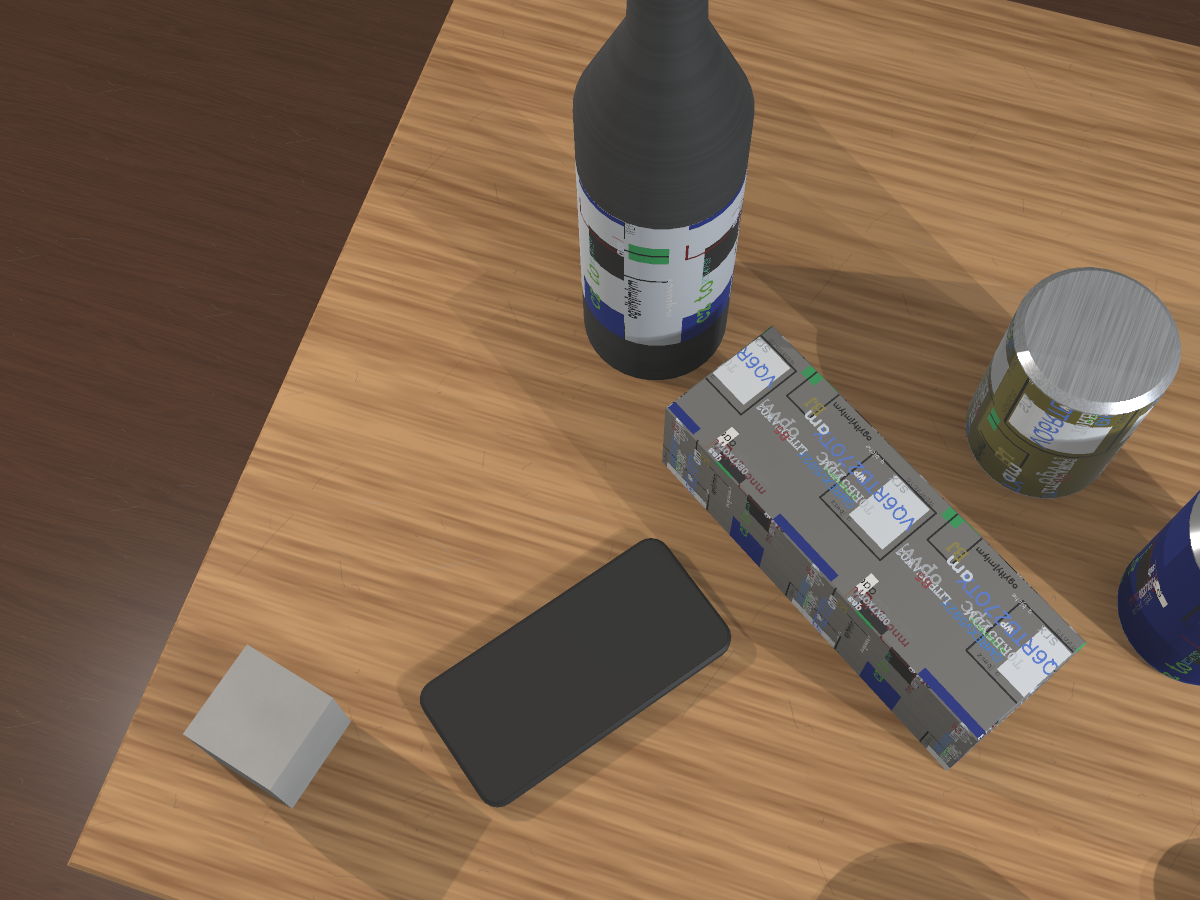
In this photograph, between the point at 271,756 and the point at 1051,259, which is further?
the point at 1051,259

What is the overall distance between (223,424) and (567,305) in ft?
2.442

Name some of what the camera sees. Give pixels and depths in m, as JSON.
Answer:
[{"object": "box", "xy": [864, 547], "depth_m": 0.674}, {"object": "can", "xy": [1071, 381], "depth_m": 0.657}]

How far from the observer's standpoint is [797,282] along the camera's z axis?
804 mm

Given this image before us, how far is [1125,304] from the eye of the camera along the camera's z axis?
671 millimetres

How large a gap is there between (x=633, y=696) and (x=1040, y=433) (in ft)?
0.738

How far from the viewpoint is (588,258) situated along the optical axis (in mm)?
706

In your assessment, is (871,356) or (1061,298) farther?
(871,356)

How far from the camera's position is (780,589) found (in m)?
0.735

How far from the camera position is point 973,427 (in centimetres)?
74.8

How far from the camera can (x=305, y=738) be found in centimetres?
66.4

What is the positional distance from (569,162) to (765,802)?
365 mm

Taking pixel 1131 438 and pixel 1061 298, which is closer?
pixel 1061 298

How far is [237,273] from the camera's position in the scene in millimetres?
1521

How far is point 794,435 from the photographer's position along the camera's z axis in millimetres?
695

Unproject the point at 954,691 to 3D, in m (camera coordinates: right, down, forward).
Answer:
(0.153, 0.104, 0.647)

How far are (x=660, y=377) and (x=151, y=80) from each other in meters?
1.046

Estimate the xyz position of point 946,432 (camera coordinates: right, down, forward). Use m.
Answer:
(0.177, -0.009, 0.768)
